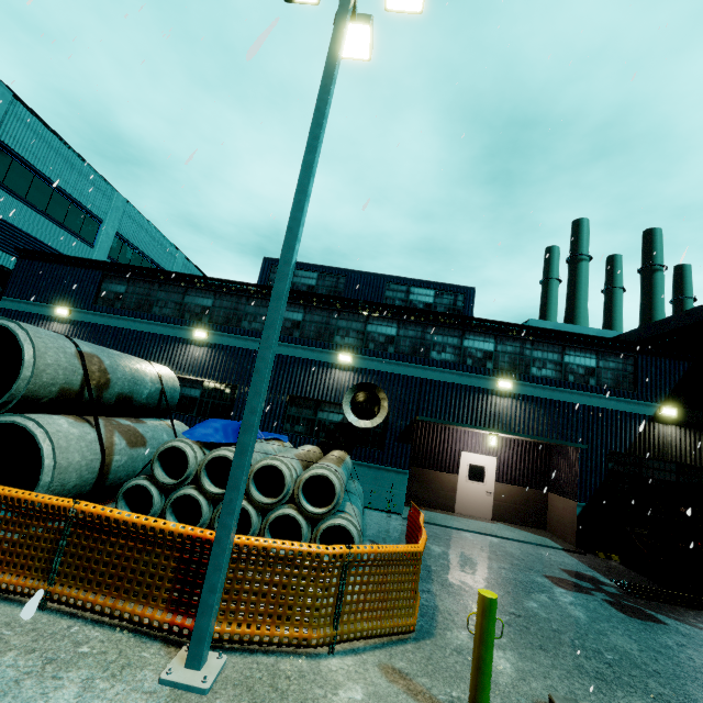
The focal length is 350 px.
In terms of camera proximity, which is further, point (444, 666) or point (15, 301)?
point (15, 301)

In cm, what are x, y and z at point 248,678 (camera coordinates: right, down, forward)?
(-112, 357, 384)

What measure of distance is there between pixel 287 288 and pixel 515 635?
21.7ft

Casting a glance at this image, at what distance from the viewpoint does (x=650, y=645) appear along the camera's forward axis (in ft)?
20.4

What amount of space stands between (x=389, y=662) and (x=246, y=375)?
35.8 ft

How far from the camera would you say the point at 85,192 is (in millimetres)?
21250

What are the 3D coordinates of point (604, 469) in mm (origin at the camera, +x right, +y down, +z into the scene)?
(9139, 4262, 12688)

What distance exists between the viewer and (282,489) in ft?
29.2

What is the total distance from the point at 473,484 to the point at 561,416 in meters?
4.43

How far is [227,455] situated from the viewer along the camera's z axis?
302 inches

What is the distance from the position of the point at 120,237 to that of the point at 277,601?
27.5 meters

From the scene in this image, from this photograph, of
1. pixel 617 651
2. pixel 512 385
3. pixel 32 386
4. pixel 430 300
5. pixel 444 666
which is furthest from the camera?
pixel 430 300

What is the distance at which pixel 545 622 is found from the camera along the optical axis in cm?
639

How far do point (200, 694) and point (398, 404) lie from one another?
34.6 ft

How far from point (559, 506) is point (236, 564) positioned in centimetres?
1356

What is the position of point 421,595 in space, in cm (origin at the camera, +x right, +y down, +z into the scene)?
(130, 456, 656)

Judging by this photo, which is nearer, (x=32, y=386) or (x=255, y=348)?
(x=32, y=386)

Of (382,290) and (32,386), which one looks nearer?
(32,386)

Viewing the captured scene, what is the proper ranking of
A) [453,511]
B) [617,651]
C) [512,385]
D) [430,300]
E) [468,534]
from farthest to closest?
1. [430,300]
2. [453,511]
3. [512,385]
4. [468,534]
5. [617,651]

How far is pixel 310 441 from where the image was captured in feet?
43.6

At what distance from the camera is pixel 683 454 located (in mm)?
12688

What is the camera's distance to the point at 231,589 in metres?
4.30

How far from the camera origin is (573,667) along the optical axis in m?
5.14
